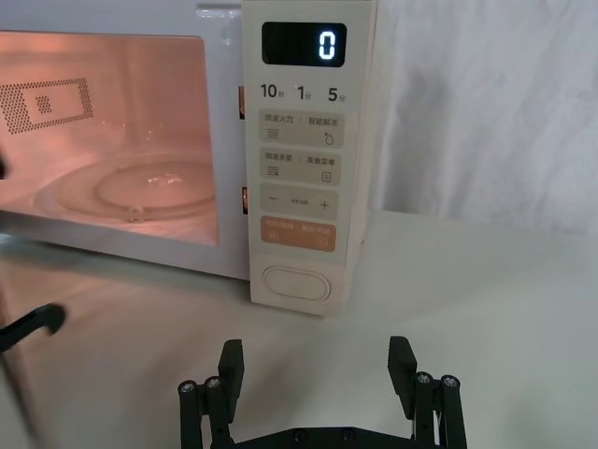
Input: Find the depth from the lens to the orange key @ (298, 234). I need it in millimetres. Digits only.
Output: 281
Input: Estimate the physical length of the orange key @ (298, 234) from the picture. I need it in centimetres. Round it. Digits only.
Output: 6
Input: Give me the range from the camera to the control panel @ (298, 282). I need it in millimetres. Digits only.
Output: 301
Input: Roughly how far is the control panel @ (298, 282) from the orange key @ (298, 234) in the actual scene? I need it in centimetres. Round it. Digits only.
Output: 4
